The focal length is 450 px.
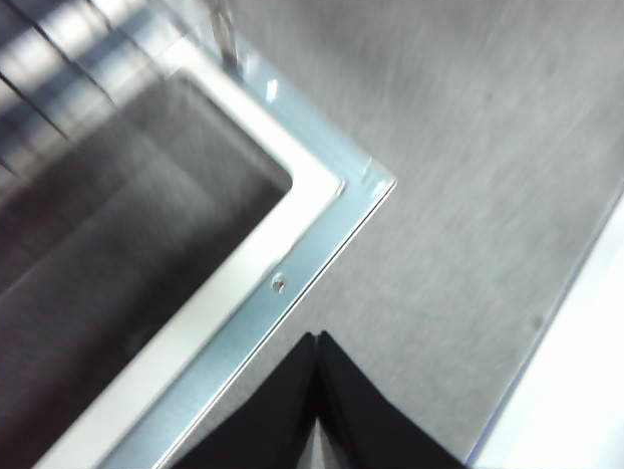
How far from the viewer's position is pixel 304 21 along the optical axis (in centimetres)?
31.4

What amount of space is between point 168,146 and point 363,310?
0.156 m

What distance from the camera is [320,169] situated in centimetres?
25.3

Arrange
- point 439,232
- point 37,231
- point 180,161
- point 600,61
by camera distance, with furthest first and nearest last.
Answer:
1. point 600,61
2. point 439,232
3. point 180,161
4. point 37,231

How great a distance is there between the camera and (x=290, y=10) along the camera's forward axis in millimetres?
313

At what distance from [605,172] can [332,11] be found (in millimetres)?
247

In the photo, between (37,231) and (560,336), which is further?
(560,336)

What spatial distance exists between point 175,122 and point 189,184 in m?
0.040

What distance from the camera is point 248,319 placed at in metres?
0.225

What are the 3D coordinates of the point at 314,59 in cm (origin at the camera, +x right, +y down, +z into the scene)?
(0.2, -11.9, 31.2)

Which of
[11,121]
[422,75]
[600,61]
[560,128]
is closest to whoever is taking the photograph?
[11,121]

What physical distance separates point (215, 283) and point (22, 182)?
12.3 cm

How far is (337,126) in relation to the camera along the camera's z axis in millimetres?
307

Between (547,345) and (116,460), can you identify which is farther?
(547,345)

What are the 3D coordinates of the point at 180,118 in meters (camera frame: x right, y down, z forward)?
(-0.080, -0.071, 0.279)

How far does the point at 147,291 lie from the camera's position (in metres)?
0.255

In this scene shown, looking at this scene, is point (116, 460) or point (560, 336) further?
point (560, 336)

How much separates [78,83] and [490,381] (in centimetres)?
30.3

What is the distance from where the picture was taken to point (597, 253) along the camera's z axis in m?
0.343

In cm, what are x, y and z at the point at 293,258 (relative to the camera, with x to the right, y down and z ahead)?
(-1.0, 1.3, 23.7)

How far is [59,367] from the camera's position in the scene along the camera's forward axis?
237 millimetres

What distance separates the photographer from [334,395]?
86mm

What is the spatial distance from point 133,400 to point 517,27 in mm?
377
